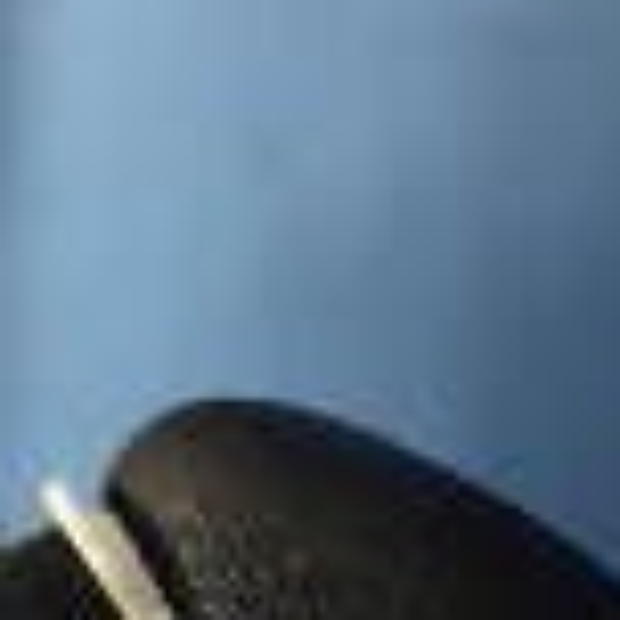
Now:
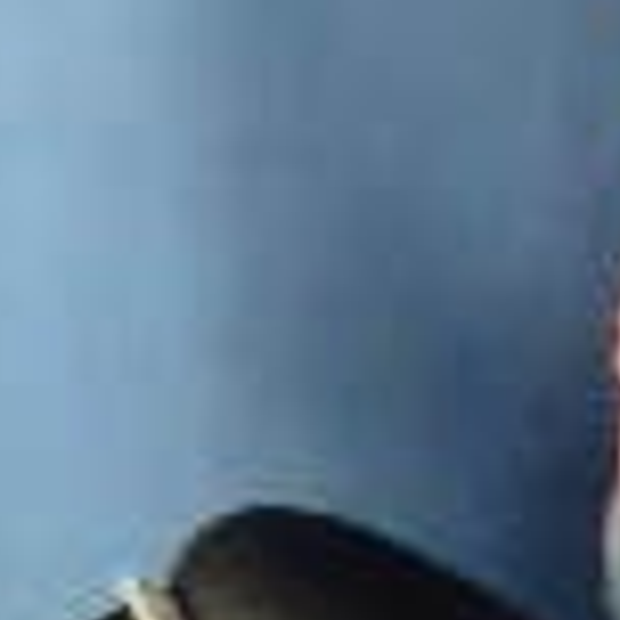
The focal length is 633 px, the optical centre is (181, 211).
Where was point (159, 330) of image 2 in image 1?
out of view
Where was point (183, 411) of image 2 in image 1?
out of view
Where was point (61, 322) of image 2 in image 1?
out of view
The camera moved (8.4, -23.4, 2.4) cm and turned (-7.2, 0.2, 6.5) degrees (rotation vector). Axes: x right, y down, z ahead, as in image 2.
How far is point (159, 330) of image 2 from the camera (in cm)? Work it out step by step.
Same point in image 1: out of view, so can't triangulate
Depth by eye: about 10.8 cm
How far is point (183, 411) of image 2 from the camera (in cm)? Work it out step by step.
Same point in image 1: out of view, so can't triangulate
Depth by eye: about 10.7 cm
